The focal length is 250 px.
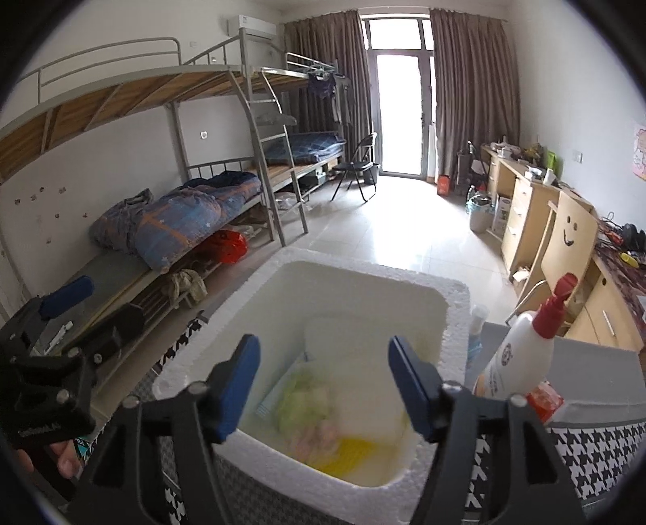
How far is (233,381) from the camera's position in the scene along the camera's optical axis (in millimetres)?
79

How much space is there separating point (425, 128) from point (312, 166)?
1763 mm

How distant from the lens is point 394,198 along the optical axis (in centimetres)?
269.1

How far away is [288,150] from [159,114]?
1351mm

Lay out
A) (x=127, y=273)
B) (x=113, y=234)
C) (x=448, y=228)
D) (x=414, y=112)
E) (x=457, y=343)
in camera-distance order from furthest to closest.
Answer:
(x=414, y=112)
(x=448, y=228)
(x=113, y=234)
(x=127, y=273)
(x=457, y=343)

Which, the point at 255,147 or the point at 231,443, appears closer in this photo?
the point at 231,443

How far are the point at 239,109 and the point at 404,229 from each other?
7.973 feet

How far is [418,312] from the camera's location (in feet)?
0.602

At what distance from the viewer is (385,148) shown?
10.582ft

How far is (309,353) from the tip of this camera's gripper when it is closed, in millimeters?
128

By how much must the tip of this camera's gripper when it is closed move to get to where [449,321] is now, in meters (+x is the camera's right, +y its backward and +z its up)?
(0.082, -0.016, 0.006)

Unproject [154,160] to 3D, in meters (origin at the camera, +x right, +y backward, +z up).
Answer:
(-1.546, -1.688, 1.045)

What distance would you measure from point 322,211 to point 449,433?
8.460ft

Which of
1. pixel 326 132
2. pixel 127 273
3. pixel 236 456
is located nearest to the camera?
pixel 236 456

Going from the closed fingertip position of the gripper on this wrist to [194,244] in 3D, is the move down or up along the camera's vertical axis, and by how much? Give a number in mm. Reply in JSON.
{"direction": "up", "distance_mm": 205}

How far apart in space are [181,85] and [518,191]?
250.8 cm

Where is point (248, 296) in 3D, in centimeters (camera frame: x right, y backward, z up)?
(-5.8, -18.5, -1.6)

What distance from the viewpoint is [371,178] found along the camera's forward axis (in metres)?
2.958

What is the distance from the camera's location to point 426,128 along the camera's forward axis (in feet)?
9.127

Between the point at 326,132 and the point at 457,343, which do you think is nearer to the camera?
the point at 457,343

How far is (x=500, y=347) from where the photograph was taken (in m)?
0.196

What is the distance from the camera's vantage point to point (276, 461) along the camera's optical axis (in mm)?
88

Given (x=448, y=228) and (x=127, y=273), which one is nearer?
(x=127, y=273)

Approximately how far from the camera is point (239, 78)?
132.7 centimetres

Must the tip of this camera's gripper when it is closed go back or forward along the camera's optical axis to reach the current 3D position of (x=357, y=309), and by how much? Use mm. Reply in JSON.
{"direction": "forward", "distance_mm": 81}

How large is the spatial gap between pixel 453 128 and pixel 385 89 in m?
1.099

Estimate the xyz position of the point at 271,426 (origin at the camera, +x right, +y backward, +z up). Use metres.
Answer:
(-0.050, -0.202, -0.144)
